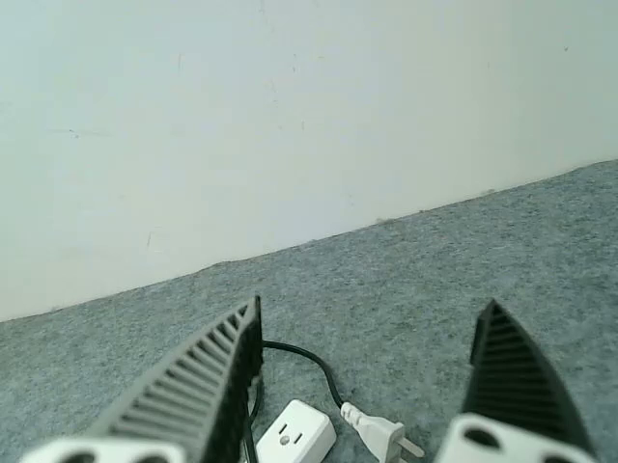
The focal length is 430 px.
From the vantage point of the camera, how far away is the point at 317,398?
287 millimetres

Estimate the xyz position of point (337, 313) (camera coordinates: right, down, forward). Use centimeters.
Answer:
(2.4, 6.6, 36.2)

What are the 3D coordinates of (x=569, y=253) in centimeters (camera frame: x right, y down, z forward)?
(21.5, 1.7, 36.2)

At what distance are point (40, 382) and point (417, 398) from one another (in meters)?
0.31

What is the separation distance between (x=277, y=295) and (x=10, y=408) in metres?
0.23

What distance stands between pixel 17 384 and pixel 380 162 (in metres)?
0.39

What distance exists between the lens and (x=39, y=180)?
1.444 feet

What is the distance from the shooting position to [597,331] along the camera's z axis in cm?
28.4

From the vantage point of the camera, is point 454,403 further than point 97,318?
No

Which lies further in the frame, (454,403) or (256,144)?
(256,144)

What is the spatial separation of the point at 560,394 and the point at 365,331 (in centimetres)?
25.4

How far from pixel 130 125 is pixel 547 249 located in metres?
0.40

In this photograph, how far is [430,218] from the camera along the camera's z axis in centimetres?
47.1

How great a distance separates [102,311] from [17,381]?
0.320ft

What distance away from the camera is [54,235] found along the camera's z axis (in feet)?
1.53

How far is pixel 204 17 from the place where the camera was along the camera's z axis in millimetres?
383

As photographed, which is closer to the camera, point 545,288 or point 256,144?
point 545,288

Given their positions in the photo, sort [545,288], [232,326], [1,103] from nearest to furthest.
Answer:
[232,326] < [545,288] < [1,103]

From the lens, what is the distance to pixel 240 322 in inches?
4.22

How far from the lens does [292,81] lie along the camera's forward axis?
410mm

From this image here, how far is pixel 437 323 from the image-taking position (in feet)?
1.06

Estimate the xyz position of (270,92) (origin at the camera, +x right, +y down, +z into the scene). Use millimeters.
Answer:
(-36, -133, 413)

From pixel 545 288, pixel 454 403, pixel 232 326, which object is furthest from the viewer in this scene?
pixel 545 288
